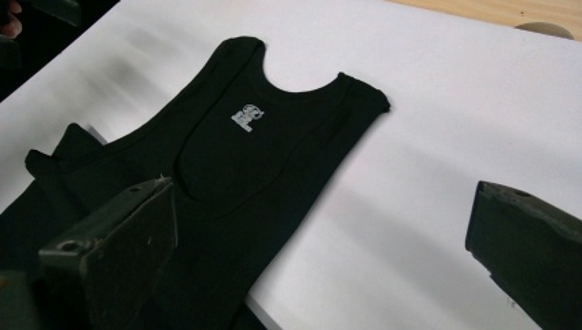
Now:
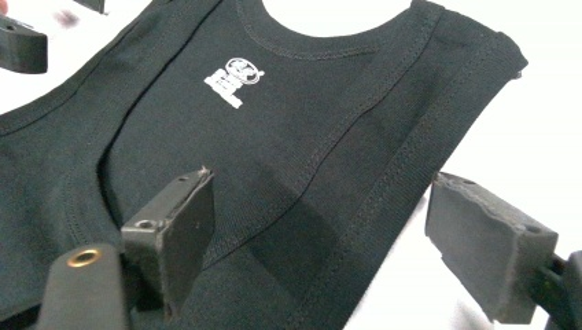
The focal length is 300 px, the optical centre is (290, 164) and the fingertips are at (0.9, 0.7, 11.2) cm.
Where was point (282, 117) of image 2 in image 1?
[272, 136]
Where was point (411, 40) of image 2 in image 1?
[338, 94]
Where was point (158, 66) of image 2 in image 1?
[205, 110]
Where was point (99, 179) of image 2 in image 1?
[175, 172]
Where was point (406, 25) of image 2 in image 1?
[336, 86]
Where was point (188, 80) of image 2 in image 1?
[222, 117]
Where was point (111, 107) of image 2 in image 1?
[178, 134]
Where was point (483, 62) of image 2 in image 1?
[369, 104]
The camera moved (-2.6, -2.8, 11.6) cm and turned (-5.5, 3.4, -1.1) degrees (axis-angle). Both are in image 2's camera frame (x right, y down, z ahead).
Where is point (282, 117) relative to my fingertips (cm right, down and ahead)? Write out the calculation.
Same point in image 1: (272, 136)
Lens distortion: small
Corrected for the turn = (272, 136) rotated by (5.5, -3.4, 1.1) degrees = (254, 106)
Disparity in x = 254 − 282 = -28 px
Pixels from centre = 254 − 290 = -36 px
Depth = (focal length × move right − pixels from centre × move ahead) ÷ disparity = (300 × (-2.6) − (-36) × 11.6) ÷ (-28) = (-780 − (-417.6)) ÷ (-28) = -362.4 ÷ (-28) = 12.9 cm
Right of the camera = (x − centre x) × depth ÷ focal length = (282 − 290) × 12.9 ÷ 300 = -0.3 cm
Down from the camera = (y − centre y) × depth ÷ focal length = (117 − 164) × 12.9 ÷ 300 = -2.0 cm
From the fingertips = (right, down, depth) − fingertips = (-0.3, -2.0, 12.9) − (0.9, 0.7, 11.2) = (-1.2, -2.7, 1.7) cm
Between the fingers? no
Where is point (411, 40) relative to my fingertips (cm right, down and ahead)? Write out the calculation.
Same point in image 1: (338, 94)
Lens distortion: small
Corrected for the turn = (338, 94) rotated by (5.5, -3.4, 1.1) degrees = (323, 64)
Disparity in x = 323 − 411 = -88 px
Pixels from centre = 323 − 290 = 33 px
Depth = (focal length × move right − pixels from centre × move ahead) ÷ disparity = (300 × (-2.6) − 33 × 11.6) ÷ (-88) = (-780 − 382.8) ÷ (-88) = -1162.8 ÷ (-88) = 13.2 cm
Right of the camera = (x − centre x) × depth ÷ focal length = (411 − 290) × 13.2 ÷ 300 = 5.3 cm
Down from the camera = (y − centre y) × depth ÷ focal length = (40 − 164) × 13.2 ÷ 300 = -5.5 cm
From the fingertips = (right, down, depth) − fingertips = (5.3, -5.5, 13.2) − (0.9, 0.7, 11.2) = (4.4, -6.2, 2.0) cm
Between the fingers? no
